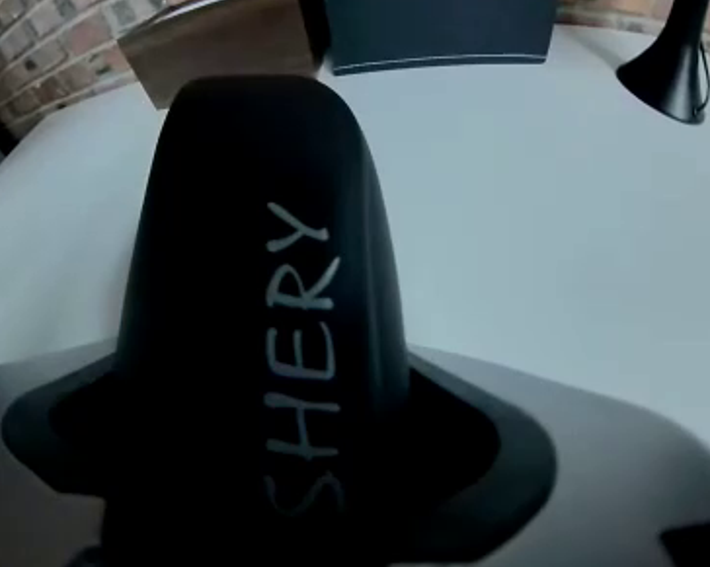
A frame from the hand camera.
What's the depth to the point at (498, 254)? Use millimeters. Number only.
=> 152
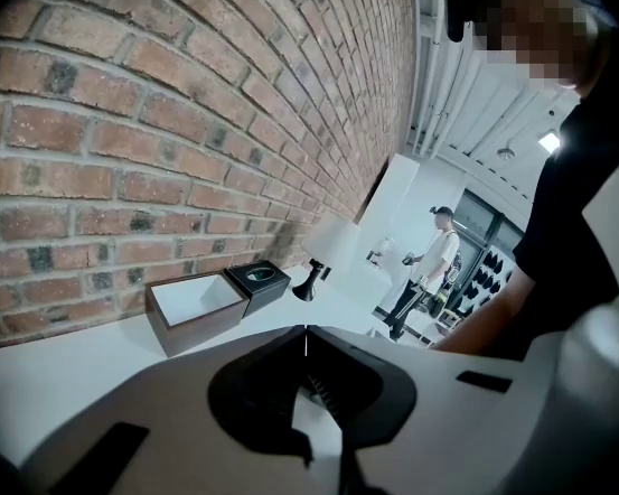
What's the depth to the point at (434, 231)? Use millimeters. Number only.
=> 2244
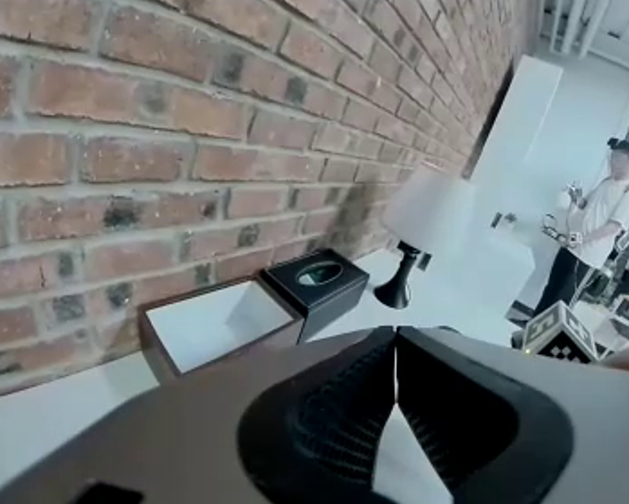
What's the depth to the point at (534, 252)? Use millimeters. Number only.
=> 2017
